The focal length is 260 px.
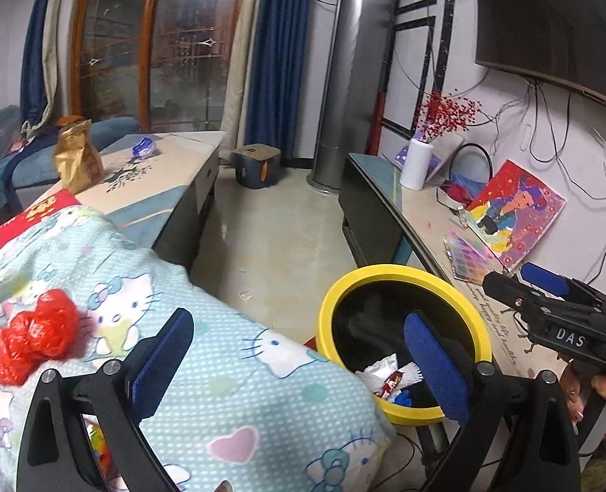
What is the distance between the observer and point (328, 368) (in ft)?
0.728

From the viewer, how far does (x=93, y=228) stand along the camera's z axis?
29.3cm

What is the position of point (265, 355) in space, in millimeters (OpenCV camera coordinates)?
(-33, 98, 218)

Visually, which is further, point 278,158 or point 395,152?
point 278,158

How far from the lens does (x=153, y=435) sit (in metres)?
0.133

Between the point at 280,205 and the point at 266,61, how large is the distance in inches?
41.00

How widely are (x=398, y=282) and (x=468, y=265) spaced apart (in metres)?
0.277

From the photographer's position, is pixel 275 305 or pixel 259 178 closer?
pixel 275 305

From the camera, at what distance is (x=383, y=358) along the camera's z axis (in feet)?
1.608

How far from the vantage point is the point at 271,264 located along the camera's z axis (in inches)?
46.12

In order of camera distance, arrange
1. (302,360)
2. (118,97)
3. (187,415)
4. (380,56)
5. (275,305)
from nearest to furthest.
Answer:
(187,415), (302,360), (275,305), (380,56), (118,97)

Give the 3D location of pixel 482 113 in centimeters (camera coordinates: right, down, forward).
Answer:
(67.9, -49.3, 72.0)

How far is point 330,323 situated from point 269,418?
175mm

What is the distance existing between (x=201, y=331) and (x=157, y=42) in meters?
2.473

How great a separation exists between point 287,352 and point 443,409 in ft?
0.581

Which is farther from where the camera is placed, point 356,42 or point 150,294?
point 356,42

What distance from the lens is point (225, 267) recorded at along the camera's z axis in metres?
1.112

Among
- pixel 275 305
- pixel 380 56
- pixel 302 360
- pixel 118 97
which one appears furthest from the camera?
pixel 118 97

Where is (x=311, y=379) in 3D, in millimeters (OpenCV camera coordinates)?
(7, 115, 205)

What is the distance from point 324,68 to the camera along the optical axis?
165.9cm

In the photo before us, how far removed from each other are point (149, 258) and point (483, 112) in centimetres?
110.1

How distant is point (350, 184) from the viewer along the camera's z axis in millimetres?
1222

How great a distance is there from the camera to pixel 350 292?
397 millimetres
